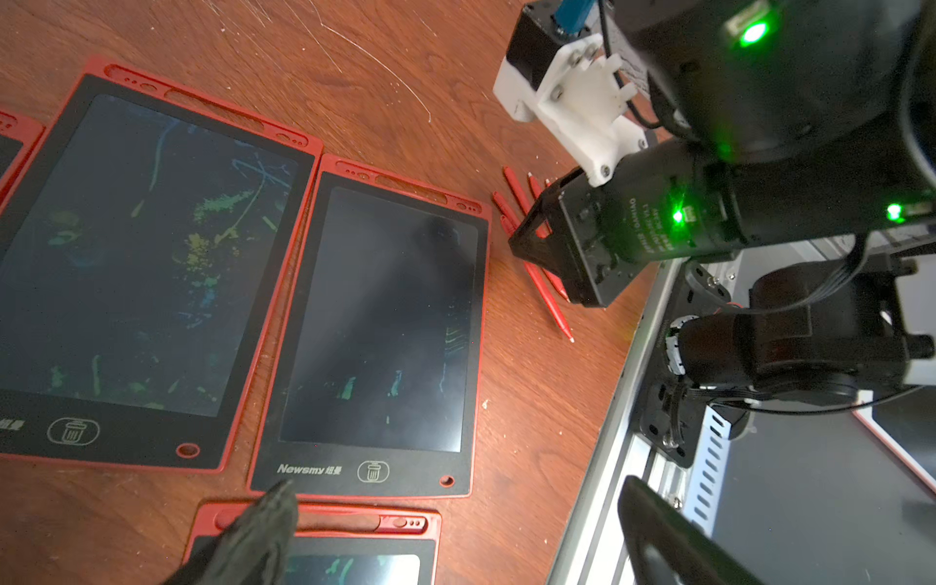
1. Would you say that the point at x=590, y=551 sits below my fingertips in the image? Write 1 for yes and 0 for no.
1
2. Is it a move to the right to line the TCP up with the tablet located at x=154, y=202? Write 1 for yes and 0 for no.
0
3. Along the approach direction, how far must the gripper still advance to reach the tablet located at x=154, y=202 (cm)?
14.8
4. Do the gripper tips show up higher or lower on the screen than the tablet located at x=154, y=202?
lower
